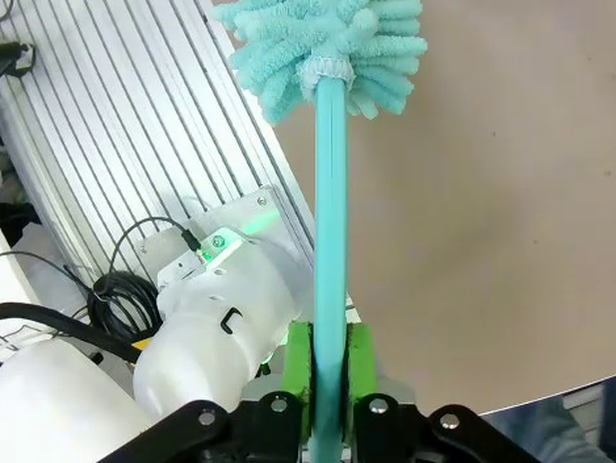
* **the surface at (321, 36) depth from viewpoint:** 14.4 cm
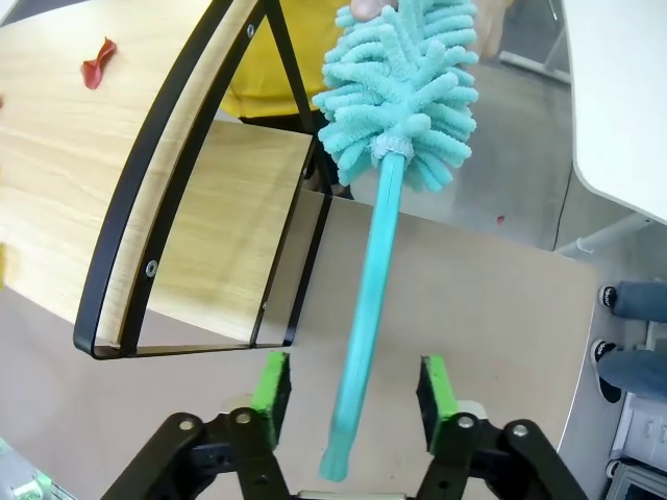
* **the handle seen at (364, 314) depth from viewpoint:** 14.1 cm
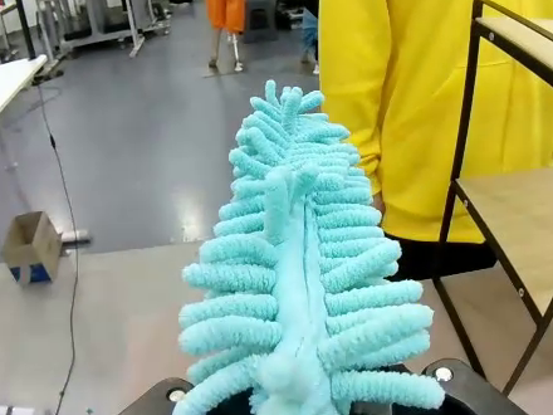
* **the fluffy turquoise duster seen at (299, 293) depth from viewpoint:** 10.3 cm
